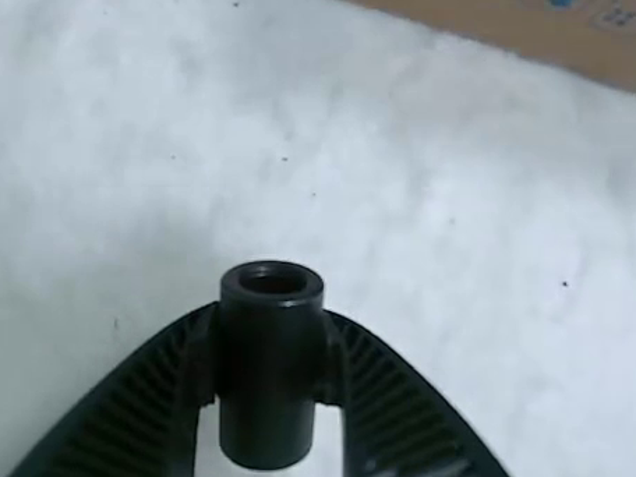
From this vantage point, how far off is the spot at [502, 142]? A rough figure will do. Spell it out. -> Sixteen centimetres.
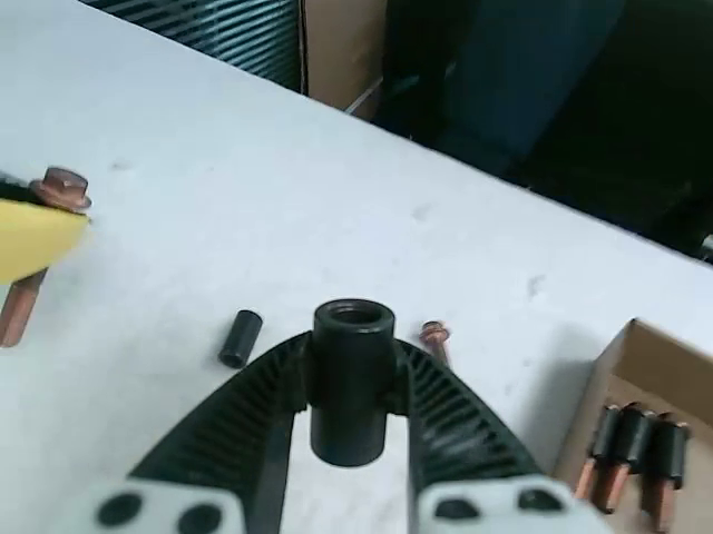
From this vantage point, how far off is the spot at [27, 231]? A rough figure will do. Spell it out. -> Seventeen centimetres.
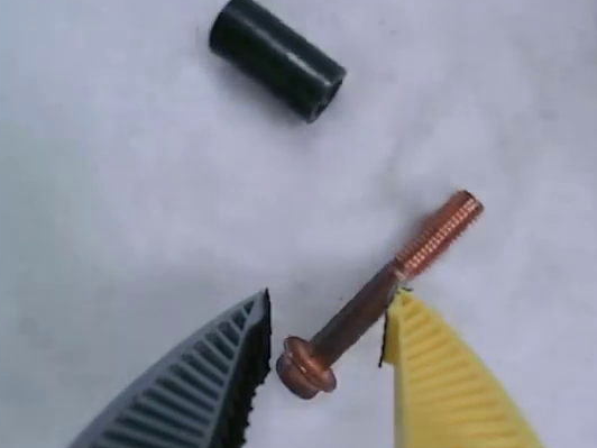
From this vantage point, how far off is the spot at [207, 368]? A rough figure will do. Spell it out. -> Ten centimetres.
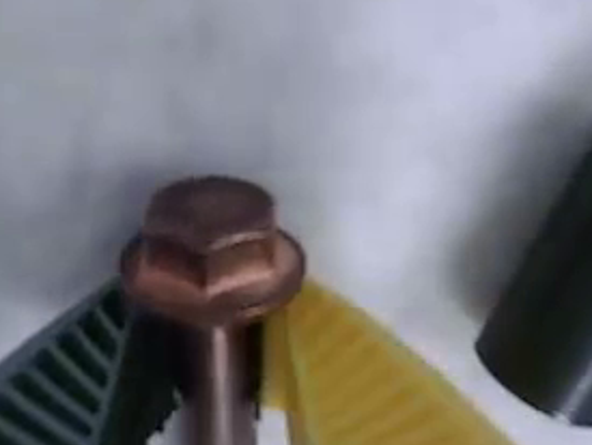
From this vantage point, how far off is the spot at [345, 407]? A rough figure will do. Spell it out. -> Ten centimetres.
